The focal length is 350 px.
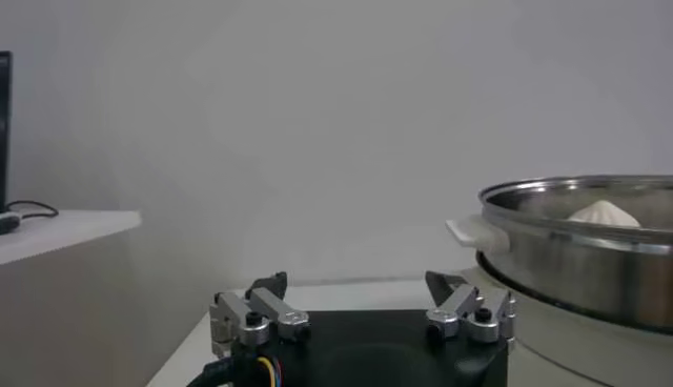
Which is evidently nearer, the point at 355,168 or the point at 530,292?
the point at 530,292

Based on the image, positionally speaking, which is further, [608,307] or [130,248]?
[130,248]

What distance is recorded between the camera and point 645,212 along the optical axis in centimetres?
41.7

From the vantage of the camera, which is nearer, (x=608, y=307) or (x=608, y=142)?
(x=608, y=307)

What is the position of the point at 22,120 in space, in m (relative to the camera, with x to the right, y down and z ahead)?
(-0.629, -0.158, 0.689)

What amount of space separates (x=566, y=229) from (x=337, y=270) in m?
0.508

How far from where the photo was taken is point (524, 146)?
0.659m

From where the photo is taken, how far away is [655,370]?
236 millimetres

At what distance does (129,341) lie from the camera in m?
0.774

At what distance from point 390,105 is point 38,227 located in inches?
22.28

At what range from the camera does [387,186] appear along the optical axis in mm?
685

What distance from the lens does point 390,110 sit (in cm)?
65.7

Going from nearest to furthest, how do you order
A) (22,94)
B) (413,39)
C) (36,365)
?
(413,39), (22,94), (36,365)

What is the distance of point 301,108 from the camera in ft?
2.177

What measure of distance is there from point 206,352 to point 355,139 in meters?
0.440

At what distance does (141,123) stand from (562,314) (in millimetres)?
738

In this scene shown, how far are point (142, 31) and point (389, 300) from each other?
681mm

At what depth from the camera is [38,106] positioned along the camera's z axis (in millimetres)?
683

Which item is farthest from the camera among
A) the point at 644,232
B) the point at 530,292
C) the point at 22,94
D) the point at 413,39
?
the point at 22,94

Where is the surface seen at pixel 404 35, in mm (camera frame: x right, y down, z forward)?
(123, -298, 629)

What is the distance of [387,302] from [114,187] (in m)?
0.593

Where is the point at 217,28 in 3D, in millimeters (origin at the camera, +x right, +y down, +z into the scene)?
(-223, -317, 642)

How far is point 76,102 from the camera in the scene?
0.679 meters
